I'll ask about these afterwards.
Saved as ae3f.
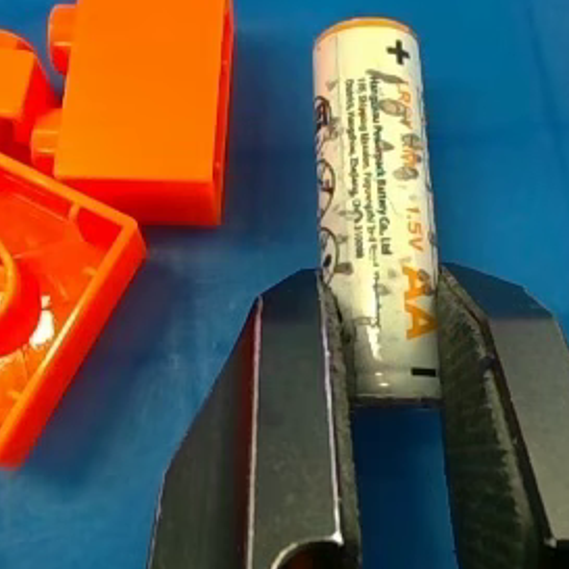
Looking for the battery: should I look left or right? Right.
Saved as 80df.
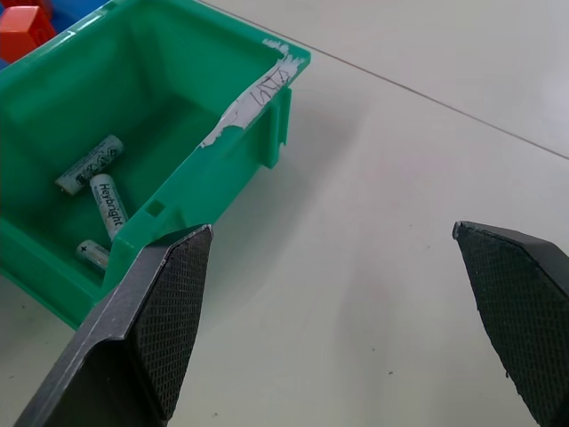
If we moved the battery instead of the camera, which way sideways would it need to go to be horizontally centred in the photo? Right.
